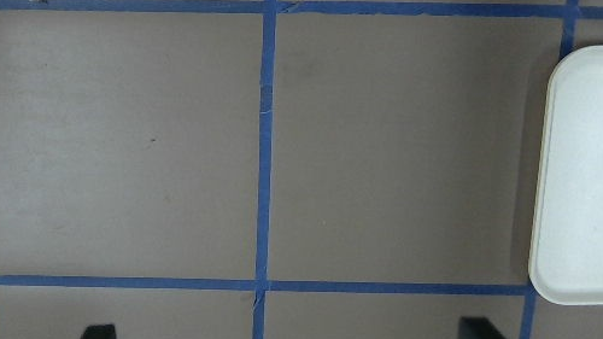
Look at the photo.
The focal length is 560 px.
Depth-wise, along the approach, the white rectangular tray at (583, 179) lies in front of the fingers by 310 mm.
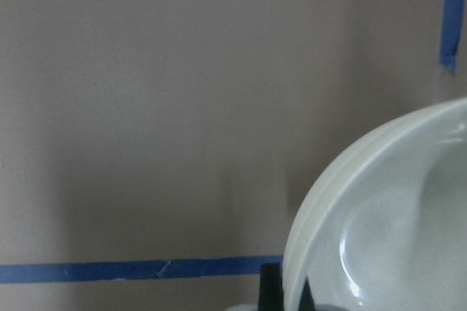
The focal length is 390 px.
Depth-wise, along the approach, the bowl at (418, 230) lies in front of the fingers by 43 mm.
